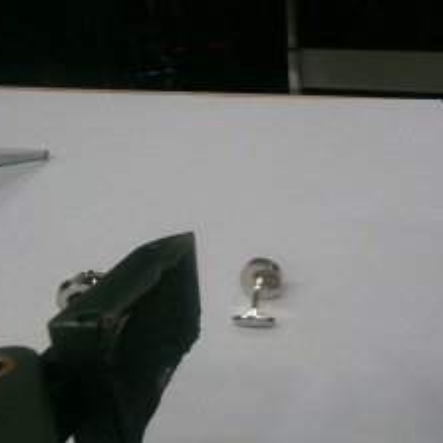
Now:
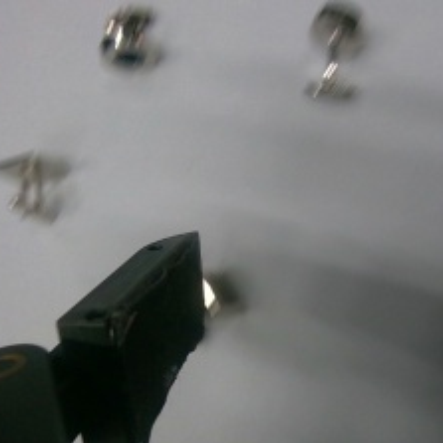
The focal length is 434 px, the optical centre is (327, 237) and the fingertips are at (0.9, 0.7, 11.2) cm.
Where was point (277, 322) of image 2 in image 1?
out of view
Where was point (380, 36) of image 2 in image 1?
[295, 285]
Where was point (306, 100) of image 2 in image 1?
[233, 328]
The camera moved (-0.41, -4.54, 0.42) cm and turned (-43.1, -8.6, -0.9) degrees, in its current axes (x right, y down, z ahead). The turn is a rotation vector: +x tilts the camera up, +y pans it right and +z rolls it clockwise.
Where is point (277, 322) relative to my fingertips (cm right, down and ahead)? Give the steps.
Match in image 1: out of view, so can't triangulate
Depth ≈ 13.5 cm
Right of the camera = (x - centre x) · depth / focal length = (277 - 327) · 13.5 / 434 = -1.6 cm
Down from the camera = (y - centre y) · depth / focal length = (322 - 237) · 13.5 / 434 = 2.6 cm
Offset = (right, down, depth) - fingertips = (-1.6, 2.6, 13.5) - (0.9, 0.7, 11.2) = (-2.5, 1.9, 2.3) cm
Is that point where the fingertips would close? no
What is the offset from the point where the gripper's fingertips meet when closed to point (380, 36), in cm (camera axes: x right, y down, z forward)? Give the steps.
Match in image 1: (295, 285)
Lens distortion: small
Corrected for the turn = (295, 285) rotated by (43.1, 8.6, 0.9) degrees = (366, -88)
Parallax in y = -88 - 36 = -124 px
Pixels from centre = -88 - 237 = -325 px
Depth = (focal length · move down - pixels from centre · move ahead) / parallax = (434 · (-4.54) - (-325) · 0.42) / (-124) = (-1970.36 - (-136.5)) / (-124) = -1833.86 / (-124) = 14.8 cm
Right of the camera = (x - centre x) · depth / focal length = (380 - 327) · 14.8 / 434 = 1.8 cm
Down from the camera = (y - centre y) · depth / focal length = (36 - 237) · 14.8 / 434 = -6.9 cm
Offset = (right, down, depth) - fingertips = (1.8, -6.9, 14.8) - (0.9, 0.7, 11.2) = (0.9, -7.6, 3.6) cm
Is that point where the fingertips would close? no
